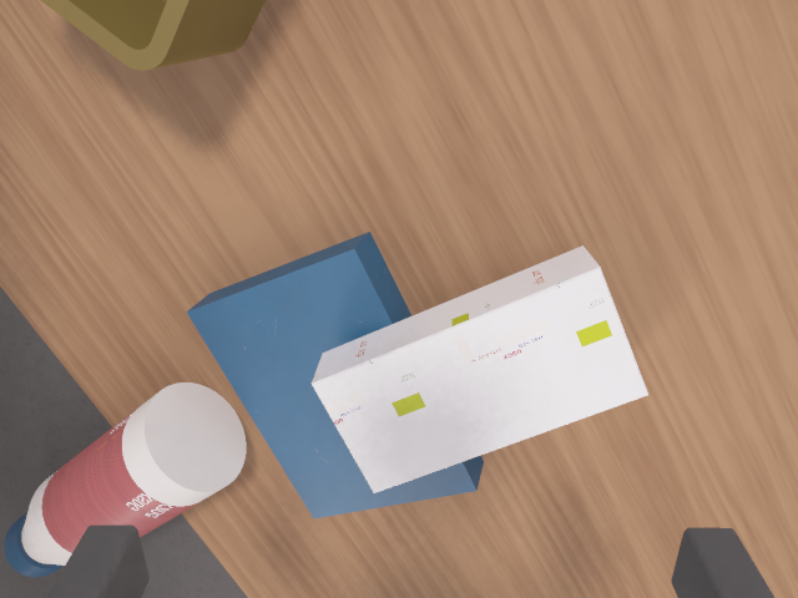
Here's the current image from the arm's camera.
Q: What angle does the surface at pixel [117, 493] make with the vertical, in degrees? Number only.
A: 81
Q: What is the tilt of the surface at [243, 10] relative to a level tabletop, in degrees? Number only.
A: 90
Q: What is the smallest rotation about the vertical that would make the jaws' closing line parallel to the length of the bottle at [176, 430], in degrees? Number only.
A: 41
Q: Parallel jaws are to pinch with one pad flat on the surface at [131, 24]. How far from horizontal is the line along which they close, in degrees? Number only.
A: 0
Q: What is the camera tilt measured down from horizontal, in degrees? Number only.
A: 59
